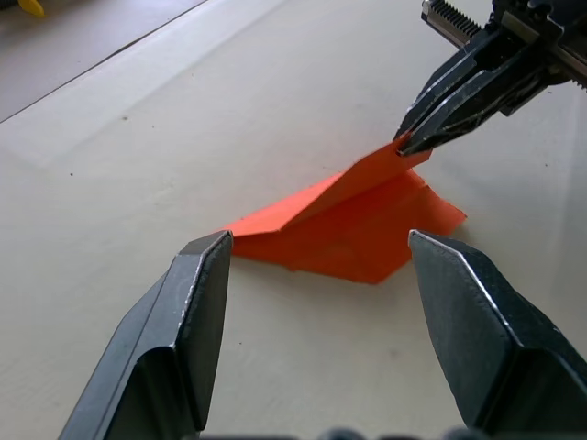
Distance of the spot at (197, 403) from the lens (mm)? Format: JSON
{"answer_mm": 64}
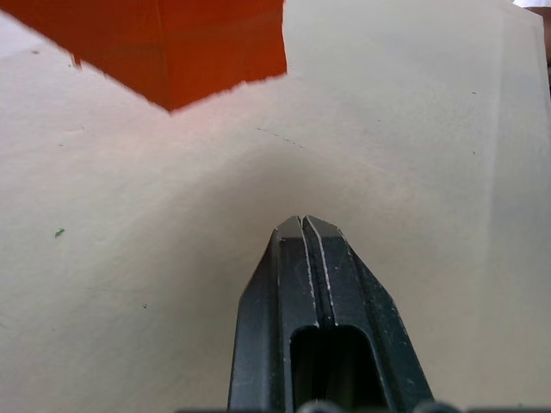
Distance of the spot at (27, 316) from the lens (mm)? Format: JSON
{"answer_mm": 110}
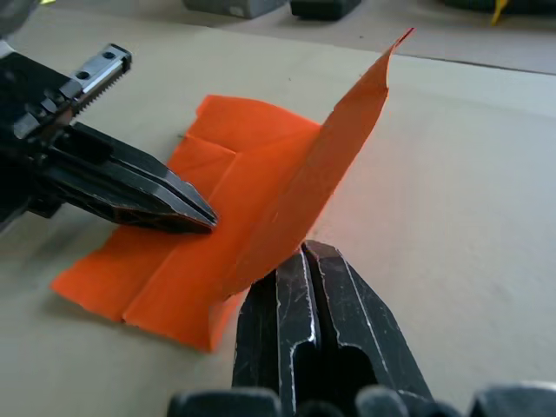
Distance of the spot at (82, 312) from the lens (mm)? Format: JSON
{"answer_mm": 131}
